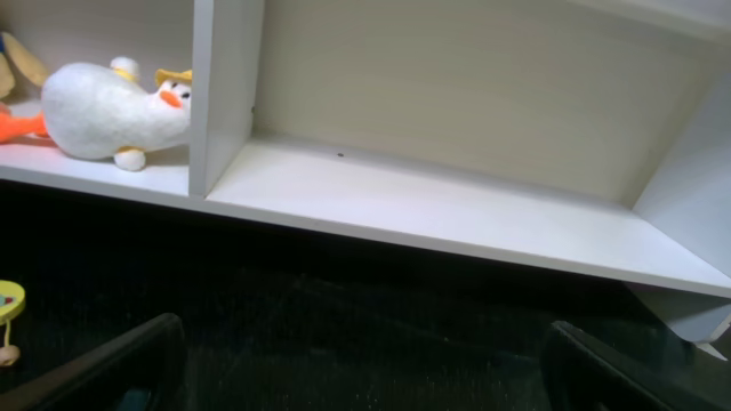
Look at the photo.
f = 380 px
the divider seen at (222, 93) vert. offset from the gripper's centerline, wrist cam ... up by 0.6 inches
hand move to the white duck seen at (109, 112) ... left by 7.7 inches, up by 0.2 inches, forward by 8.1 inches
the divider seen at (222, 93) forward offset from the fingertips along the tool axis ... 8.8 inches
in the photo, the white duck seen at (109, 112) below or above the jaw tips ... above
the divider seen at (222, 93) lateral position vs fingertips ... left by 4.5 inches
